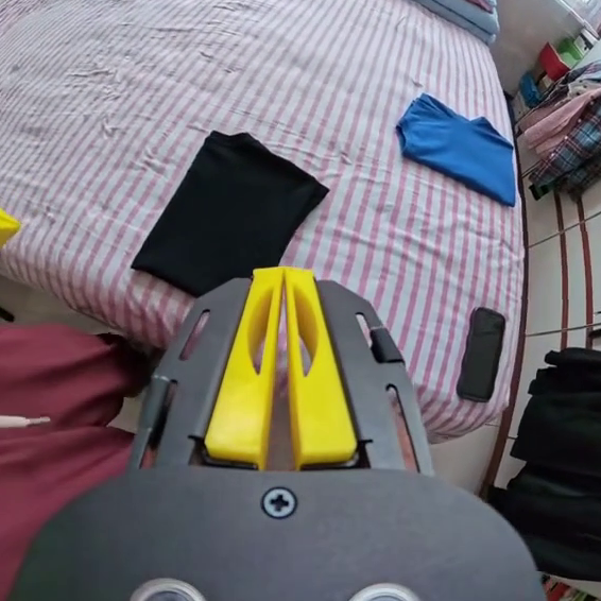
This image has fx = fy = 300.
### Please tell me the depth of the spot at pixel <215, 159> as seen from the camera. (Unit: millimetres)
546

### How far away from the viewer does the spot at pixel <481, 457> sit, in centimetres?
119.6

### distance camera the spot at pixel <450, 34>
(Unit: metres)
0.832

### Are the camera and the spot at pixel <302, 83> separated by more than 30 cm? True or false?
true

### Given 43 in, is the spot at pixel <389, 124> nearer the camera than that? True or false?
true

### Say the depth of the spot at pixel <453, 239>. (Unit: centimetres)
61.1

